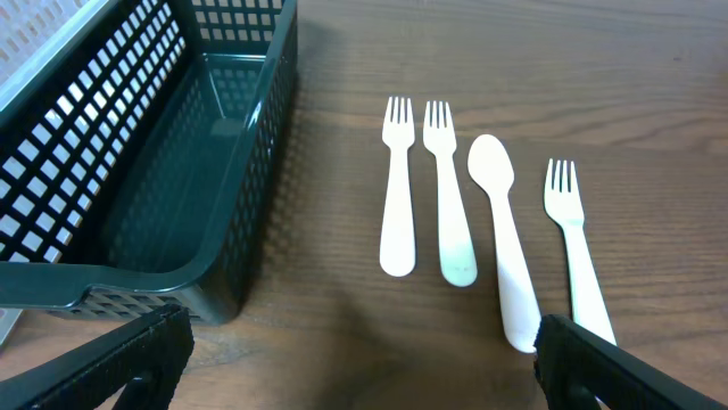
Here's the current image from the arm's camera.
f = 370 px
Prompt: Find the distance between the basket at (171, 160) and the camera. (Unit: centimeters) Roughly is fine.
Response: The basket at (171, 160) appears at a camera distance of 28 centimeters.

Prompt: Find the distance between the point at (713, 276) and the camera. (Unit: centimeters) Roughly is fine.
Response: The point at (713, 276) appears at a camera distance of 23 centimeters.

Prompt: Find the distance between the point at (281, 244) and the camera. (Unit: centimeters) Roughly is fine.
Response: The point at (281, 244) appears at a camera distance of 24 centimeters.

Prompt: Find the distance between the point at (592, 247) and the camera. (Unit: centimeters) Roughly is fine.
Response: The point at (592, 247) appears at a camera distance of 24 centimeters.

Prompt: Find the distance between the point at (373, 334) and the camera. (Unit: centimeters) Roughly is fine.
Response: The point at (373, 334) appears at a camera distance of 21 centimeters.

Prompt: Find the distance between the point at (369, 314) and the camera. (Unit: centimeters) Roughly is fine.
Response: The point at (369, 314) appears at a camera distance of 21 centimeters.

